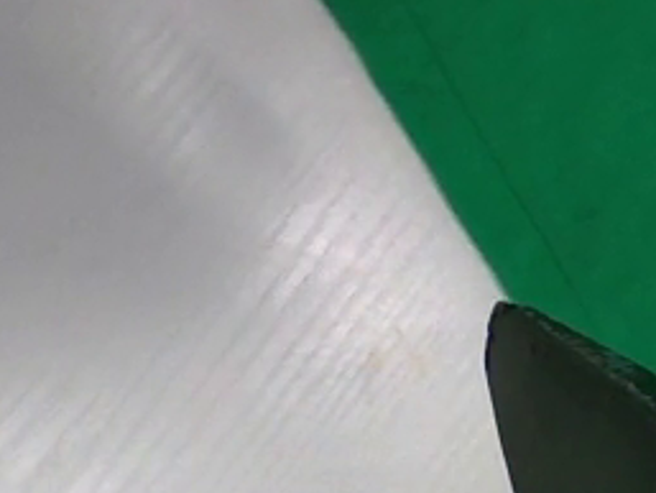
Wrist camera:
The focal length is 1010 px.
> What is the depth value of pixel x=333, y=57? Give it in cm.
21.6
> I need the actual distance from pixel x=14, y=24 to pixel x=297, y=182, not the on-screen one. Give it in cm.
6.9
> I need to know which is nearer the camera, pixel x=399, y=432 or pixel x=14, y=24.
pixel x=14, y=24
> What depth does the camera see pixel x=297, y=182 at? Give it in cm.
22.0
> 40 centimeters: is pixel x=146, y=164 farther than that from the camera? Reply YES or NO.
NO
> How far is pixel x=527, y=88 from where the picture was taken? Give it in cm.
23.0
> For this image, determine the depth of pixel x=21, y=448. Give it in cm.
21.5
